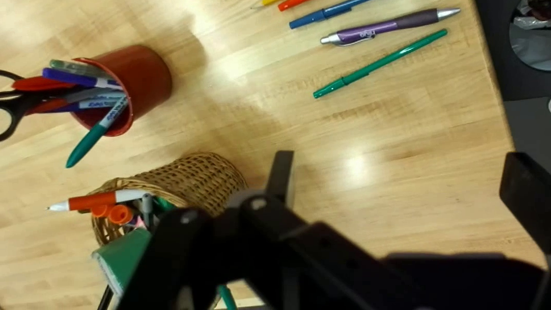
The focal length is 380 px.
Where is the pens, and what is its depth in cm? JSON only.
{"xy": [383, 29], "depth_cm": 37.0}
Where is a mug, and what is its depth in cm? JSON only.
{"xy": [144, 77], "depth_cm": 42.1}
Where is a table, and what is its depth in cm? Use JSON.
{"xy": [391, 144], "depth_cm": 43.6}
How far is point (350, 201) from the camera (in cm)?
48.5
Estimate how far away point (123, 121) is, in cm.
43.3
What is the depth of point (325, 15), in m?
0.38
